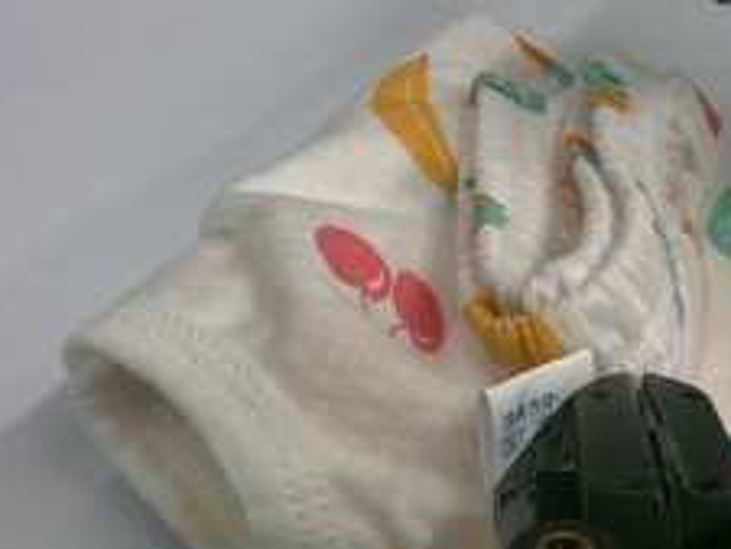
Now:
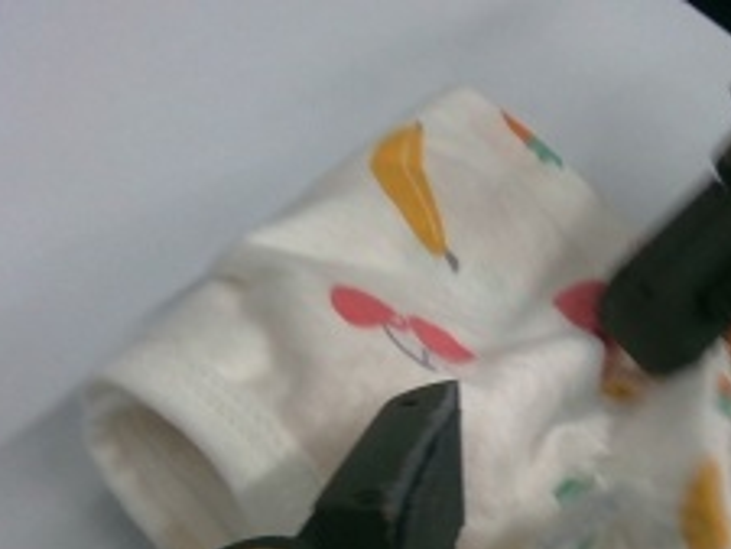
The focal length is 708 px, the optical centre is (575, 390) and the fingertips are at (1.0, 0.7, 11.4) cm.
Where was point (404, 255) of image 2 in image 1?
[409, 191]
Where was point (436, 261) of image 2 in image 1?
[447, 196]
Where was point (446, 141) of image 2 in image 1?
[453, 71]
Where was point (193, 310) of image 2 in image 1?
[174, 263]
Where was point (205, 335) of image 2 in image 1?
[183, 285]
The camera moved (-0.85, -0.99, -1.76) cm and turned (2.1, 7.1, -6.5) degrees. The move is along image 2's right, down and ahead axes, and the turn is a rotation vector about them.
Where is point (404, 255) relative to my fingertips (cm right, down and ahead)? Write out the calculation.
In image 1: (409, 191)
Lens distortion: small
With the camera's turn undone = (409, 191) rotated by (-2.1, -7.1, 6.5) degrees = (339, 189)
Shift in y = 189 - 255 = -66 px
Pixels from centre = 189 - 390 = -201 px
Depth = (focal length * move down - pixels from centre * move ahead) / shift = (708 * (-0.99) - (-201) * (-1.76)) / (-66) = (-700.92 - 353.76) / (-66) = -1054.68 / (-66) = 16.0 cm
Right of the camera = (x - centre x) * depth / focal length = (404 - 575) * 16.0 / 708 = -3.9 cm
Down from the camera = (y - centre y) * depth / focal length = (255 - 390) * 16.0 / 708 = -3.1 cm
From the fingertips = (right, down, depth) - fingertips = (-3.9, -3.1, 16.0) - (1.0, 0.7, 11.4) = (-4.9, -3.8, 4.6) cm
Between the fingers? no
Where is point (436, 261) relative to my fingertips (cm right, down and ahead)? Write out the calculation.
In image 1: (447, 196)
Lens distortion: small
With the camera's turn undone = (447, 196) rotated by (-2.1, -7.1, 6.5) degrees = (378, 200)
Shift in y = 200 - 261 = -61 px
Pixels from centre = 200 - 390 = -190 px
Depth = (focal length * move down - pixels from centre * move ahead) / shift = (708 * (-0.99) - (-190) * (-1.76)) / (-61) = (-700.92 - 334.4) / (-61) = -1035.32 / (-61) = 17.0 cm
Right of the camera = (x - centre x) * depth / focal length = (436 - 575) * 17.0 / 708 = -3.3 cm
Down from the camera = (y - centre y) * depth / focal length = (261 - 390) * 17.0 / 708 = -3.1 cm
From the fingertips = (right, down, depth) - fingertips = (-3.3, -3.1, 17.0) - (1.0, 0.7, 11.4) = (-4.3, -3.8, 5.6) cm
Between the fingers? no
